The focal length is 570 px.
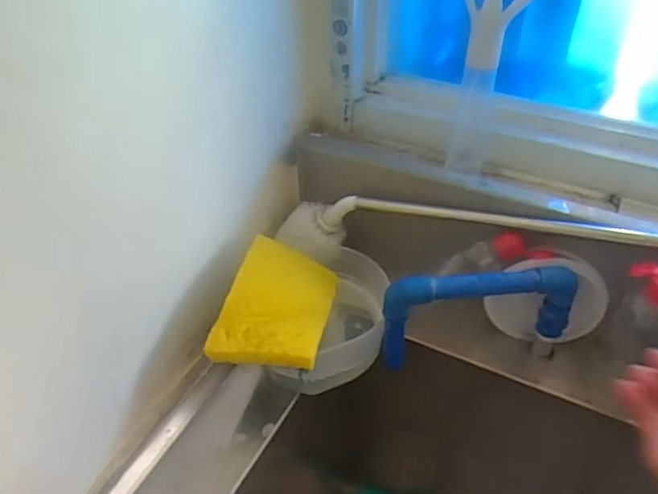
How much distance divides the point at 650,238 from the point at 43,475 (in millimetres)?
545

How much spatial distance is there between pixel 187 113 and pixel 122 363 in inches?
8.78

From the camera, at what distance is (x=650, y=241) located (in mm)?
514

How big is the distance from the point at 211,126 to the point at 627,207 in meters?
0.417

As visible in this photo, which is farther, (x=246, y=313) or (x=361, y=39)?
(x=361, y=39)

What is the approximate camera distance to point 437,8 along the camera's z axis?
2.461 feet

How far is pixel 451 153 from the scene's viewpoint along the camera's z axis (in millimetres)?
604

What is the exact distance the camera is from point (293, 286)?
0.538 m

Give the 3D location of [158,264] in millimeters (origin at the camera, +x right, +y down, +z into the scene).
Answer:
(-151, 15, 503)

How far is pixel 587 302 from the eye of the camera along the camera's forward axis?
55.6 centimetres

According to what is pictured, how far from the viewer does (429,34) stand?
766 millimetres

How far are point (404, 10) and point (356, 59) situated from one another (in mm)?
157

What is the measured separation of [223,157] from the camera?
0.551m

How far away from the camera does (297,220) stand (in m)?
0.641

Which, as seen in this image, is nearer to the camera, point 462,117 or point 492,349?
point 462,117

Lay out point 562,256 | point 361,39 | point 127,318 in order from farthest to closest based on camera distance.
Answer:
point 361,39 → point 562,256 → point 127,318

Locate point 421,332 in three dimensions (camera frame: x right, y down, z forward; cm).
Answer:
(11.2, 10.4, 68.9)

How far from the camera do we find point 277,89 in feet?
1.976

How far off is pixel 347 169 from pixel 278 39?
151 mm

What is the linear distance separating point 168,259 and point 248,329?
0.097m

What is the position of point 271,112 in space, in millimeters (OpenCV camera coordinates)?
(-61, -143, 602)

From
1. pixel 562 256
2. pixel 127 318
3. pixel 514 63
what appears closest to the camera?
pixel 127 318

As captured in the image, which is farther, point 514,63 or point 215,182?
point 514,63
